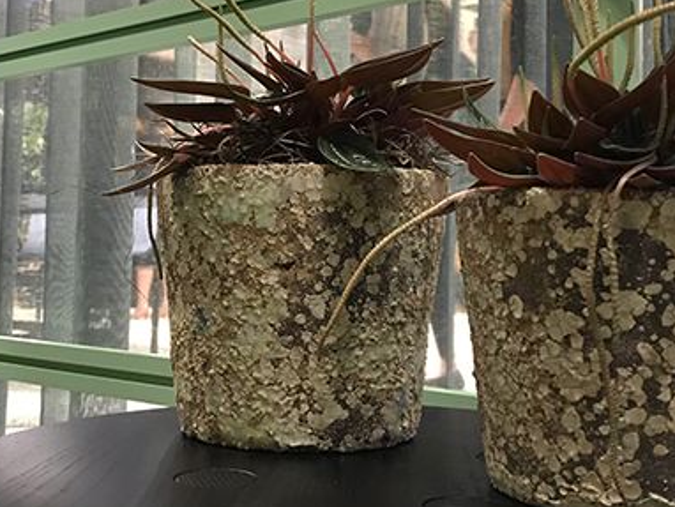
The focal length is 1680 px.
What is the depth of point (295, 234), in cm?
93.1
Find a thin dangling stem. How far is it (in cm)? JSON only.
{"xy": [393, 239], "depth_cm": 82.3}
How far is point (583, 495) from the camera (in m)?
0.79
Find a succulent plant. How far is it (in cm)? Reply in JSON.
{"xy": [297, 103], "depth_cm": 95.5}
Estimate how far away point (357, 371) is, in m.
0.93
